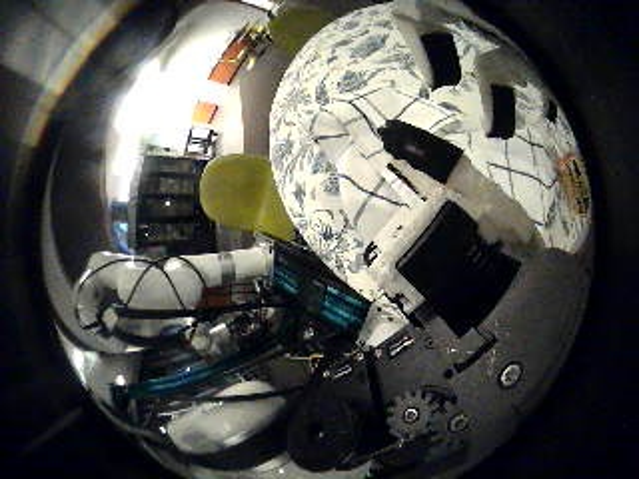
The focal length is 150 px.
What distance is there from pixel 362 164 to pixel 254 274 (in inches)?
17.89

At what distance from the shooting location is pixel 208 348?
1.082 feet

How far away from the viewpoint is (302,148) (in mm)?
301

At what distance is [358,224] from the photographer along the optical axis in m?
0.13

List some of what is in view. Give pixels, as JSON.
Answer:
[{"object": "spray bottle", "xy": [574, 178]}]

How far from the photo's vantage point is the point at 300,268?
41.4 centimetres

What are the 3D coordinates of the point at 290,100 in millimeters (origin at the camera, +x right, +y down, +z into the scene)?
(-77, -366, 316)

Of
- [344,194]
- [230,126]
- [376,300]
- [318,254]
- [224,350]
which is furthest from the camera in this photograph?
[230,126]

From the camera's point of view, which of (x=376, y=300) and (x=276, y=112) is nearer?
(x=376, y=300)

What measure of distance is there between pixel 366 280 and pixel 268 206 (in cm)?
88.0

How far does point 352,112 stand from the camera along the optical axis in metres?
0.16

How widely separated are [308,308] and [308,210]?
0.28m

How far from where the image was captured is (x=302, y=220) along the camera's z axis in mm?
313

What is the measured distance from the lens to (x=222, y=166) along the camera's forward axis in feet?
2.29

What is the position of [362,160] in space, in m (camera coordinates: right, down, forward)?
(0.046, -0.081, 0.149)

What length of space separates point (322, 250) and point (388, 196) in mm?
180

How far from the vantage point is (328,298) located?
0.36 meters

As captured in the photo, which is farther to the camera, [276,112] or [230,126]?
[230,126]
